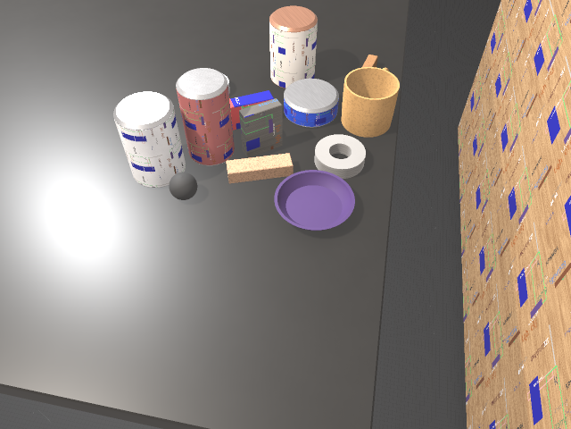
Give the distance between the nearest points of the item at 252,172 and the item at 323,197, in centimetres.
1.3

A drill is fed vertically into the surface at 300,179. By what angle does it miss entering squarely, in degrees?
51

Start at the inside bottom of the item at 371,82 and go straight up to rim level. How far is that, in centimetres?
6.7

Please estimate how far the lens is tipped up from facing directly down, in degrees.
40

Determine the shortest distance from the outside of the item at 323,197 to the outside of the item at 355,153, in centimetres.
1.0

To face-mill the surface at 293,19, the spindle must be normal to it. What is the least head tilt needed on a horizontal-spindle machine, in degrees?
90

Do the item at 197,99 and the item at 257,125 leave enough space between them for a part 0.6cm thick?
Yep

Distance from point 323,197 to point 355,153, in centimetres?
8.6

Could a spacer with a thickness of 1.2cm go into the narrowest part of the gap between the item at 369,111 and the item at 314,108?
Nope

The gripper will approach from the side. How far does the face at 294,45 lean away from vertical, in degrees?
0

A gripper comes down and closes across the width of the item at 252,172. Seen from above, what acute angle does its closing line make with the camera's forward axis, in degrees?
10

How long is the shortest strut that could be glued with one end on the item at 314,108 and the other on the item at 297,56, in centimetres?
1.4

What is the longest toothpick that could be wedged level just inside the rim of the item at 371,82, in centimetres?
7.4

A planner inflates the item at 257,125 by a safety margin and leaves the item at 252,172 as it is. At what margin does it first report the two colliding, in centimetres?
1.9

